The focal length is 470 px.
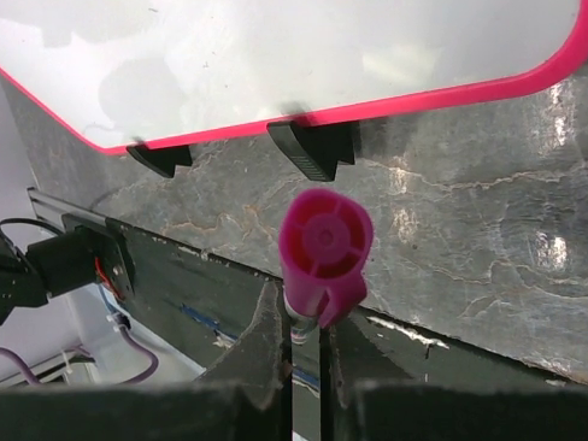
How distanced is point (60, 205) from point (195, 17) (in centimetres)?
54.6

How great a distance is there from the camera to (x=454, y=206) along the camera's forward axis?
0.168 meters

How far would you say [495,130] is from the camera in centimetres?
14.8

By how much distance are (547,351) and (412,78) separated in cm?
10.5

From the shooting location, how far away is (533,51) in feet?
0.332

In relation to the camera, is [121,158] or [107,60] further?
[121,158]

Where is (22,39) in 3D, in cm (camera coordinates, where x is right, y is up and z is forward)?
(-14.1, 9.4, 25.2)

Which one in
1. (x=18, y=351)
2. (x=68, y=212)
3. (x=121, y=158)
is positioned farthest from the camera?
(x=18, y=351)

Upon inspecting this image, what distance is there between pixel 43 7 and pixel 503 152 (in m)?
0.196

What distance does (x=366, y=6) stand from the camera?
0.380ft

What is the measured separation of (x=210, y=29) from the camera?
0.518 feet

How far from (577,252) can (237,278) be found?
216 mm

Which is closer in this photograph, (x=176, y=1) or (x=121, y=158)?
(x=176, y=1)

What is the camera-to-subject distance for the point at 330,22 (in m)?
0.127

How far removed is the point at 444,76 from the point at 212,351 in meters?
0.316

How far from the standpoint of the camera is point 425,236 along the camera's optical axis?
18.3 cm

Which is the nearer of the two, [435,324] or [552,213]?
[552,213]

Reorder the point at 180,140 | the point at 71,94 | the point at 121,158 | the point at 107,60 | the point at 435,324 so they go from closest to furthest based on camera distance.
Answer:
the point at 435,324 → the point at 107,60 → the point at 180,140 → the point at 71,94 → the point at 121,158

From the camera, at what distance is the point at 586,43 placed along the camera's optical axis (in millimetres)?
92

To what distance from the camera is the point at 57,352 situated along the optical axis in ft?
2.738

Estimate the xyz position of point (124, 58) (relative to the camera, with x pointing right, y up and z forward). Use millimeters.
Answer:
(-72, 69, 207)

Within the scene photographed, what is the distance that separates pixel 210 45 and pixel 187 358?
339mm

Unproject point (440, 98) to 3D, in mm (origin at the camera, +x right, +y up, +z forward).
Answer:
(40, 33, 127)
